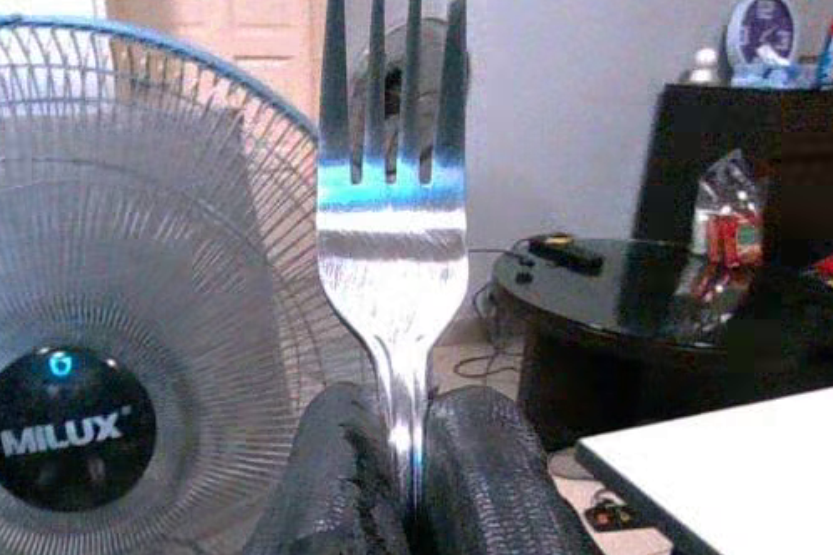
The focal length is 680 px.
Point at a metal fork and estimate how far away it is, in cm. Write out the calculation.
Location: (392, 234)
Endpoints: (318, 247), (464, 246)
Size in pixels = sqrt((464 - 318)^2 + (247 - 246)^2) = 146 px
Real size: about 2.4 cm
Distance from the camera = focal length * real size / size in pixels = 680 * 2.4 / 146 = 11.2 cm
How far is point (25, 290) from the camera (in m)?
0.320
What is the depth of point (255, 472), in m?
0.350
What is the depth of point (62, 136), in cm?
31.8
